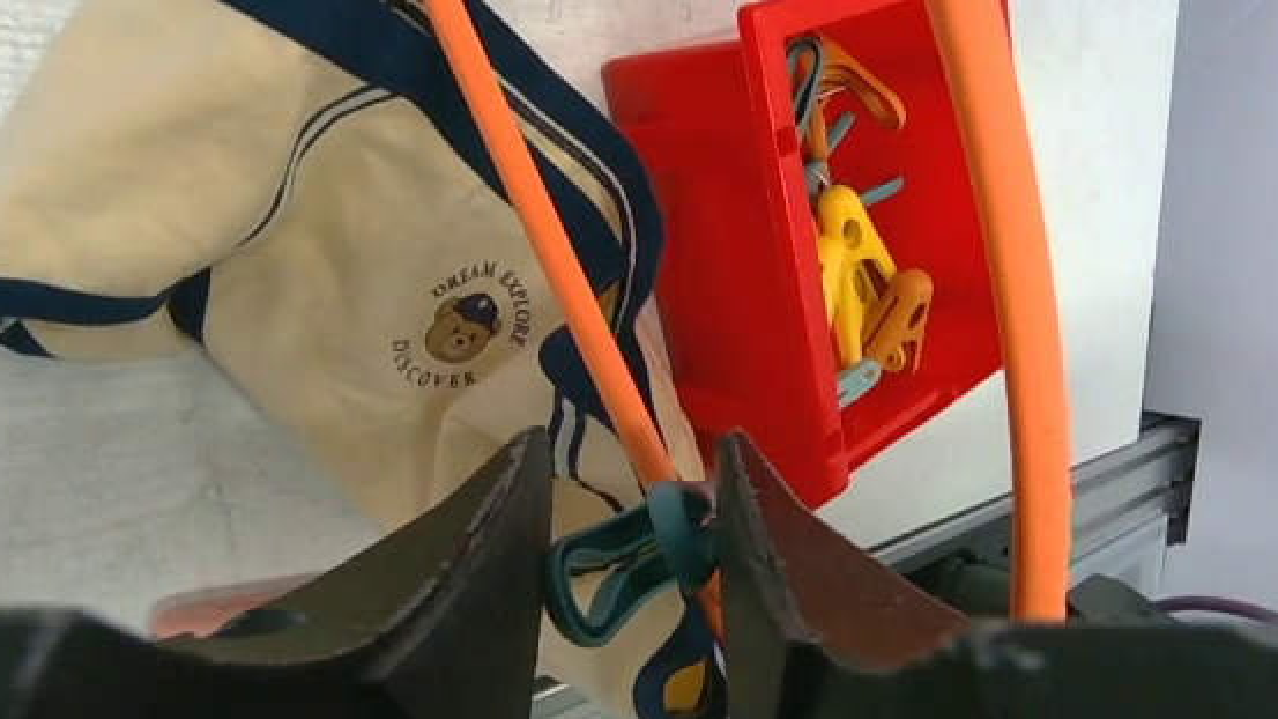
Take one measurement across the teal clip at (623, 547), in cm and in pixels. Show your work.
Actual size ≈ 1.4 cm
Endpoints: (608, 520), (651, 597)
Apparent size = √((651 - 608)² + (597 - 520)²) = 88 px
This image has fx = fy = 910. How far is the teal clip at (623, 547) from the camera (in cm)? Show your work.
Distance = focal length × actual size / apparent size = 910 × 1.4 / 88 = 14.5 cm
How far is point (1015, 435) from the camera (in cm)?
11.2
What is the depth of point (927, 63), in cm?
31.1
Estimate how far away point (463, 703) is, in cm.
7.6
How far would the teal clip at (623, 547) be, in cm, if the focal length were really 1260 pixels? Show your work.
Distance = focal length × actual size / apparent size = 1260 × 1.4 / 88 = 20.0 cm
